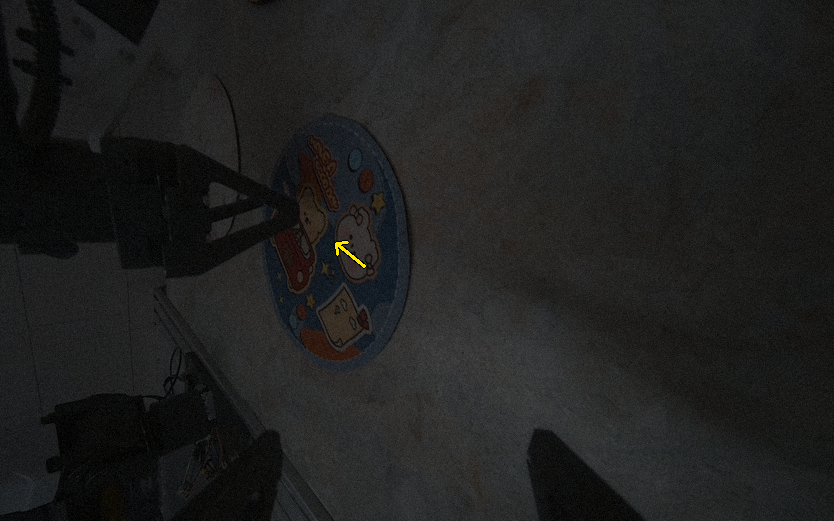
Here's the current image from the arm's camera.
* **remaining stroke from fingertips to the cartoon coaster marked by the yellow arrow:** 15 cm
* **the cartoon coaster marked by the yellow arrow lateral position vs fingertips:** 6 cm left
